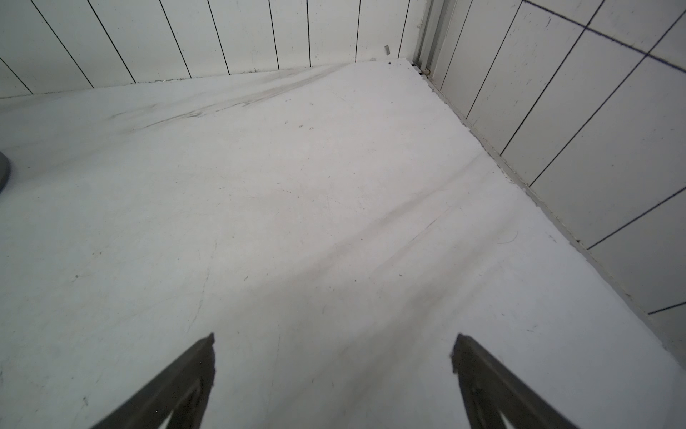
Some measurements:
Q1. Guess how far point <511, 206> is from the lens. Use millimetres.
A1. around 209mm

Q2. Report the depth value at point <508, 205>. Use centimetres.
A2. around 20.9cm

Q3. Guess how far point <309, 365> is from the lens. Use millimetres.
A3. around 137mm

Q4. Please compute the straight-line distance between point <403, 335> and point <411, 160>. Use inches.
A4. around 6.2in

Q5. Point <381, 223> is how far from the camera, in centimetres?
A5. around 19.4cm

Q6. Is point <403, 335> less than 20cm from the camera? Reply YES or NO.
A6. YES

